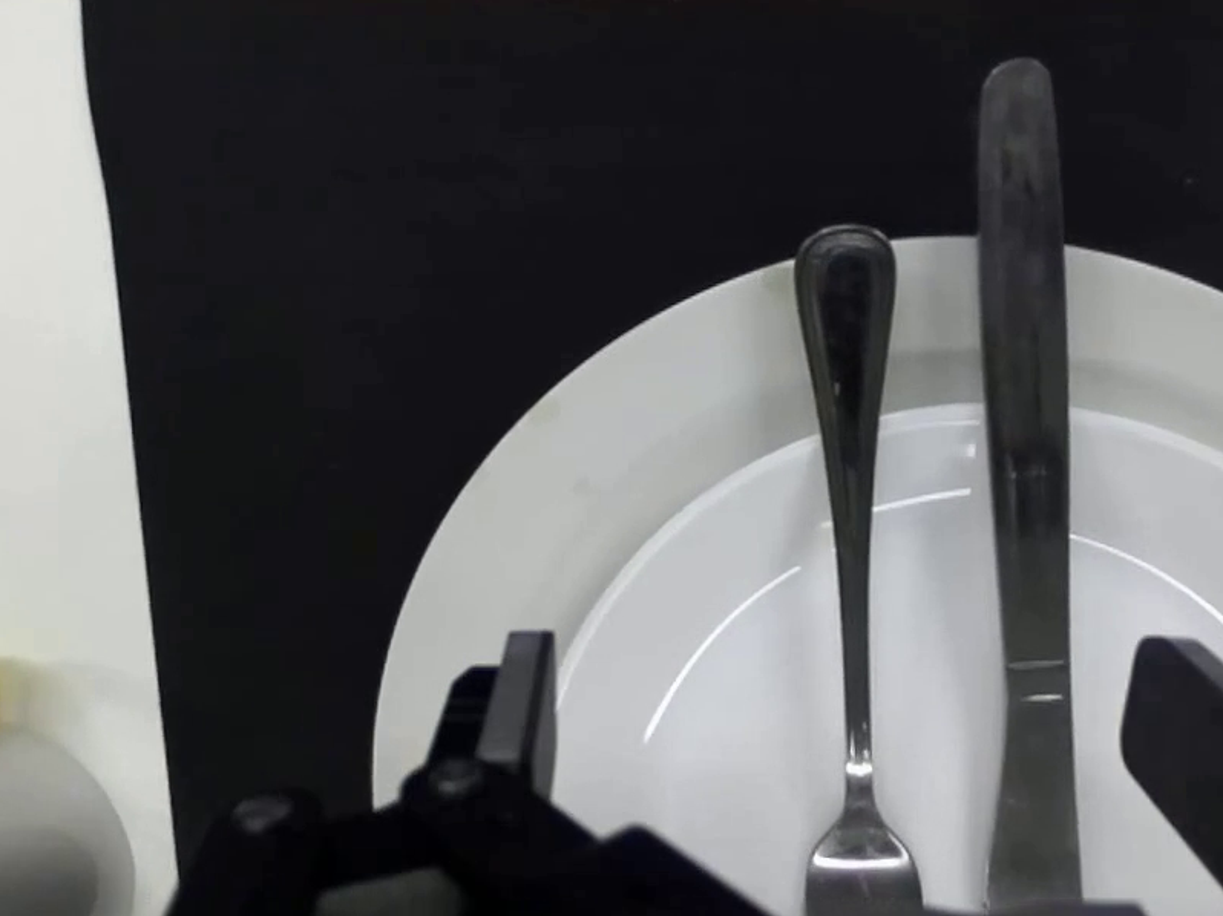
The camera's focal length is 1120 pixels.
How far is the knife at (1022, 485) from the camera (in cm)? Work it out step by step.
True size: about 1.5 cm
Edges: (990, 486), (1068, 485)
Size in the image = sqrt((1068 - 990)^2 + (486 - 485)^2) = 78 px
Depth = focal length * true size / size in the image = 1120 * 1.5 / 78 = 21.5 cm
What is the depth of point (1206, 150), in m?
0.23
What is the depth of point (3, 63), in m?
0.26
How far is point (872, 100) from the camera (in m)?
0.24
